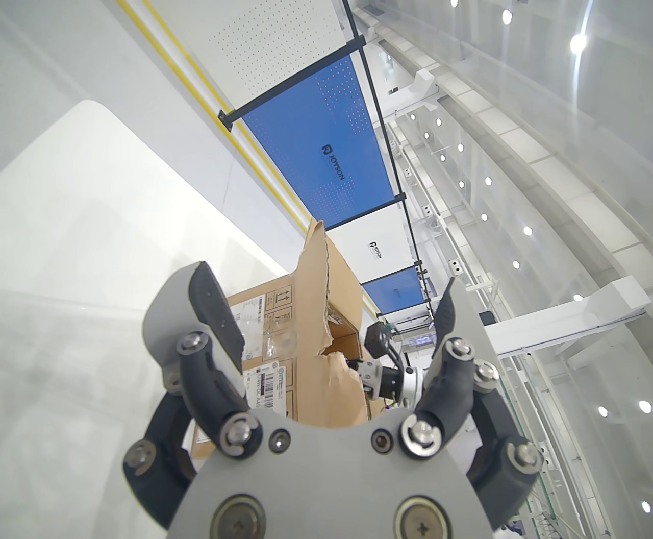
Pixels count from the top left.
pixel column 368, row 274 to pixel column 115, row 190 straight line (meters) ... 3.72
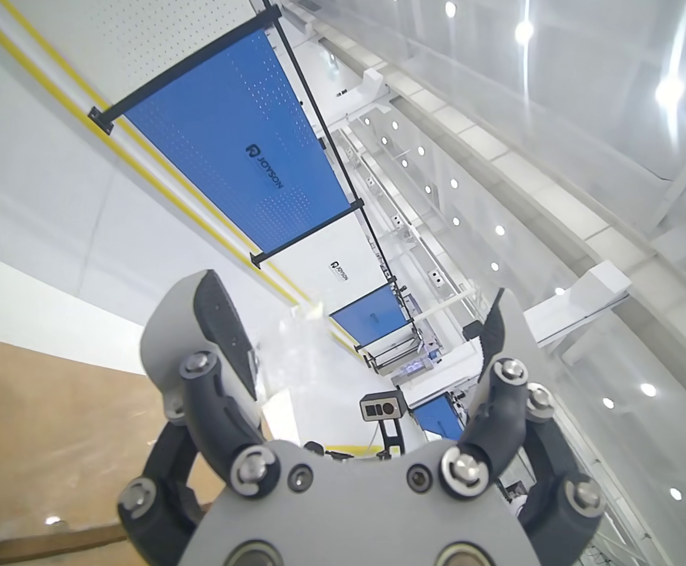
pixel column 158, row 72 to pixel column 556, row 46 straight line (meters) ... 7.01
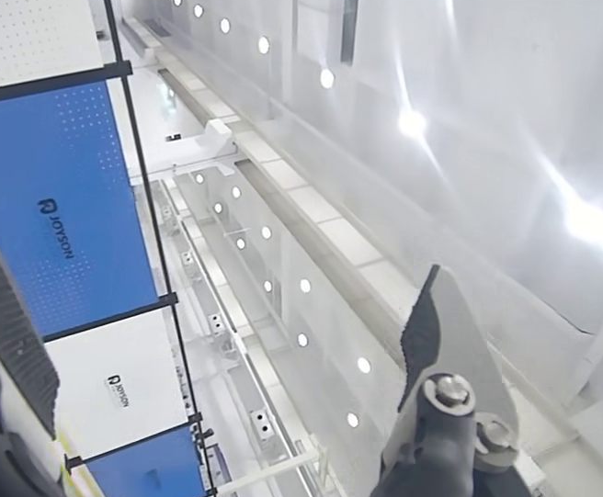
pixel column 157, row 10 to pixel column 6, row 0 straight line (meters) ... 12.48
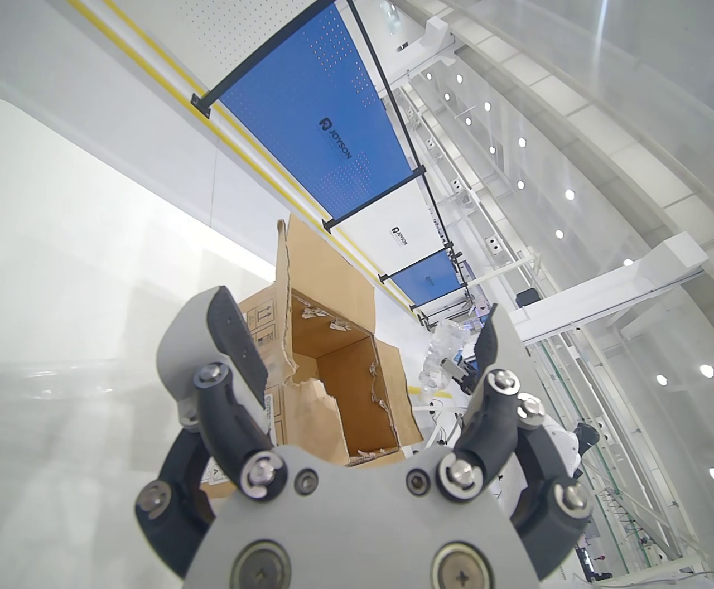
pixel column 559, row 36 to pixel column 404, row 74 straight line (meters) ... 4.24
